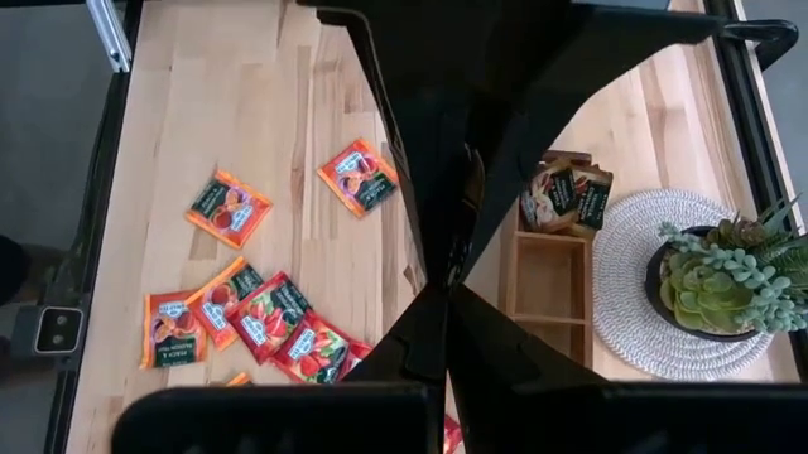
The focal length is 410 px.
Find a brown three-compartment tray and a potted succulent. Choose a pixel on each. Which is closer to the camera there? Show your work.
Brown three-compartment tray: at (546, 266), depth ≈ 42.3 cm
Potted succulent: at (727, 269), depth ≈ 32.1 cm
Comparison: 32.1 < 42.3
Answer: potted succulent
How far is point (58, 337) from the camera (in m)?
0.395
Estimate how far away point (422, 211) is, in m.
0.098
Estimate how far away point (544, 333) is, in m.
0.406
